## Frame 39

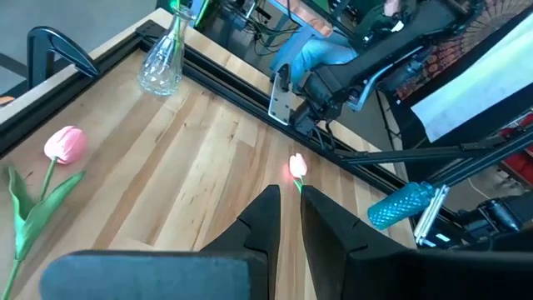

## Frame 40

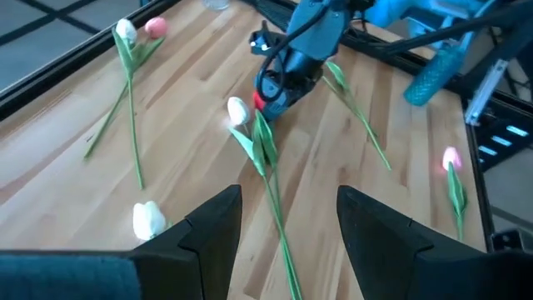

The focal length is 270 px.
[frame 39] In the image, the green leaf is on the left.
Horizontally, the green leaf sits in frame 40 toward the left.
